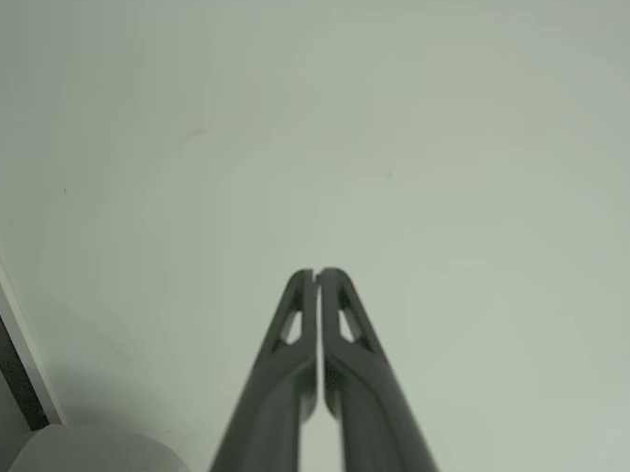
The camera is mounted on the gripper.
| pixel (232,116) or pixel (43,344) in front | Pixel (232,116). |
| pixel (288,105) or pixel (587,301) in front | Pixel (288,105). |
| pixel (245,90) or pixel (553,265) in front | Pixel (245,90). |
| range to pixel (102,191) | 592 mm. |
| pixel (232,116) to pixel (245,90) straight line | 35 mm. |
